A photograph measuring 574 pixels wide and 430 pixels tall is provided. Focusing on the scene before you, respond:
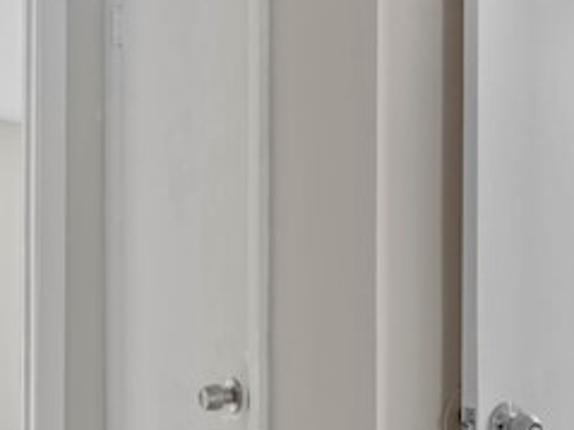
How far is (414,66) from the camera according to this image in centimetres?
98

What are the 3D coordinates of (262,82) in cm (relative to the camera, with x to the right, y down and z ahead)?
(-3, -22, 124)

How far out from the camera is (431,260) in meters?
0.98

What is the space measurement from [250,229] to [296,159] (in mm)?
167

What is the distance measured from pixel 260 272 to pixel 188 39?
0.63 meters

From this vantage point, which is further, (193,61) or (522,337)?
(193,61)

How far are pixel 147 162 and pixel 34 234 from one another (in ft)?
1.15

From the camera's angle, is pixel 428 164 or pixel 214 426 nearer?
pixel 428 164

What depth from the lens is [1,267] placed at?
4882mm

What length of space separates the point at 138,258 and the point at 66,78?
507 mm

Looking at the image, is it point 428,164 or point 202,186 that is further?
point 202,186

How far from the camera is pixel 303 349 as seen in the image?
1074 millimetres

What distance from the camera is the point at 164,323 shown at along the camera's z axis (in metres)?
1.60

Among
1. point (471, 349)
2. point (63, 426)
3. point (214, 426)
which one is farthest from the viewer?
point (63, 426)

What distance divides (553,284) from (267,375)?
0.51 metres

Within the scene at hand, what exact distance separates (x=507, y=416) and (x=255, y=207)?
0.57m

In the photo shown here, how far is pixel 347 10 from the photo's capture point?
1028 mm

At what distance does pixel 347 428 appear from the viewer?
3.12 feet

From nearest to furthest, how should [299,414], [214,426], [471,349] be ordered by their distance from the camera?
1. [471,349]
2. [299,414]
3. [214,426]

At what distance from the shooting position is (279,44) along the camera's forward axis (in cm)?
121

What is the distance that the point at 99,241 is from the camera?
191cm

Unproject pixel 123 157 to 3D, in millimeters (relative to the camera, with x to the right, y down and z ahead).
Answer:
(-409, -137, 1867)

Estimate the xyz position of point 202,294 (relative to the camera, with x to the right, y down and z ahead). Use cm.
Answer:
(-17, 17, 145)
